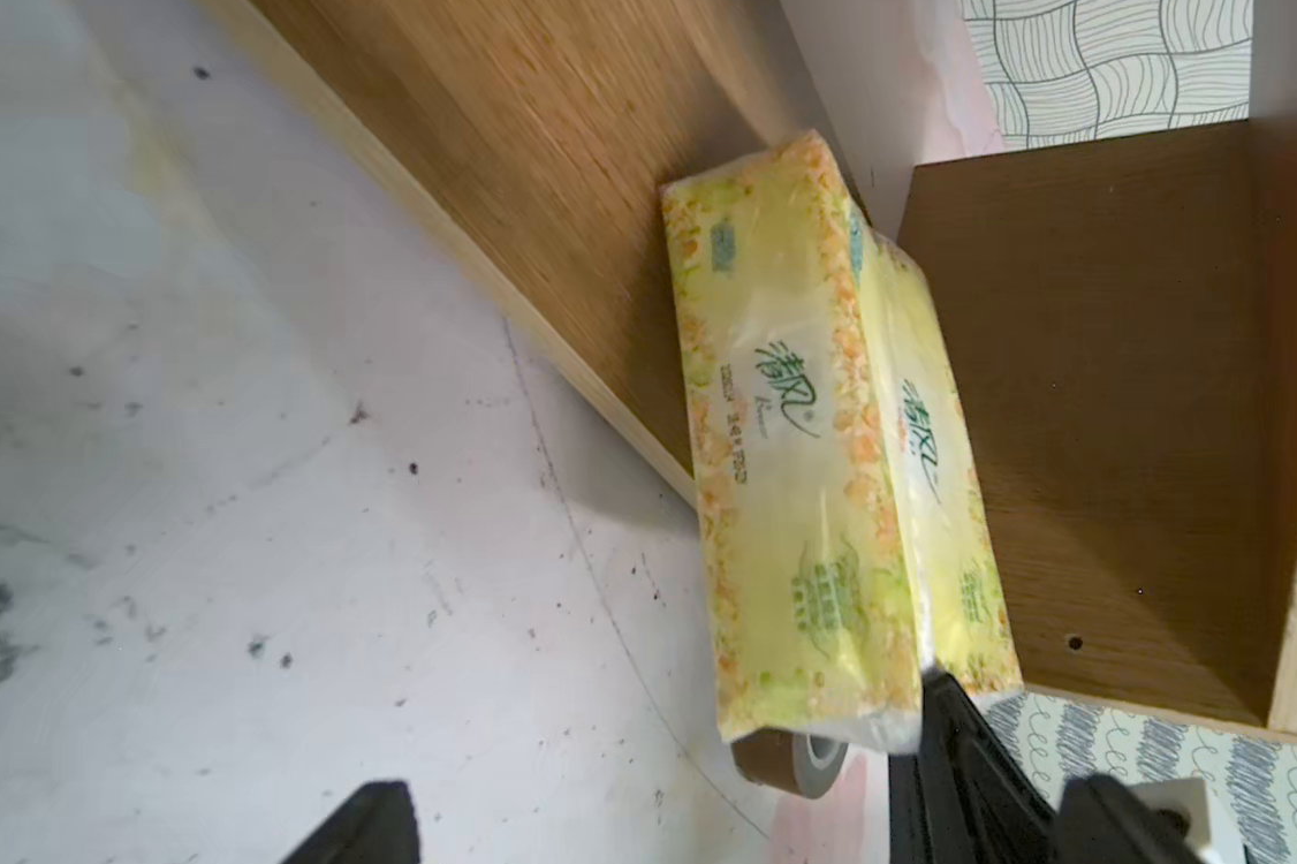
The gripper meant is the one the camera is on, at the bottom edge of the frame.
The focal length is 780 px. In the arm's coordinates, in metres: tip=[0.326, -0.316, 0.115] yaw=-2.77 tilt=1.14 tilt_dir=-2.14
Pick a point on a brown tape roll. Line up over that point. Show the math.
Brown tape roll: at (795, 763)
Spot straight below the gripper: (280, 703)
Error right in the picture ≈ 0.166 m
Error up in the picture ≈ -0.056 m
Picture right, in the arm's axes = (cos(yaw), sin(yaw)) = (cos(-2.77), sin(-2.77)) = (-0.932, -0.363)
Picture up, in the arm's axes = (-sin(yaw), cos(yaw)) = (0.363, -0.932)
Move = error right * picture right + error up * picture up = 0.166 * (-0.932, -0.363) + (-0.056) * (0.363, -0.932) = (-0.175, -0.008) m
Goal = tip + move = (0.326, -0.316) + (-0.175, -0.008) = (0.151, -0.324) m
Length of the move = sqrt((-0.175)^2 + (-0.008)^2) = 0.175 m
Lined up before moving (within 0.02 m)? 0.175 >= 0.02, so no
